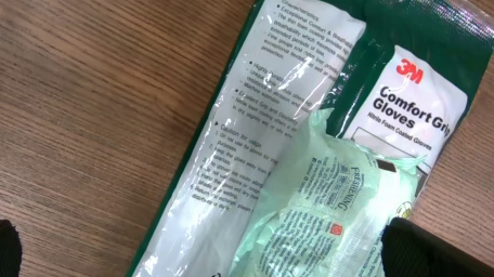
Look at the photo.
To line the gripper up with the green glove pack seen at (290, 115), it needs to move five centimetres to the right.
Projected onto the approach axis, the distance from the fingertips to the green glove pack seen at (290, 115) comes to nine centimetres.
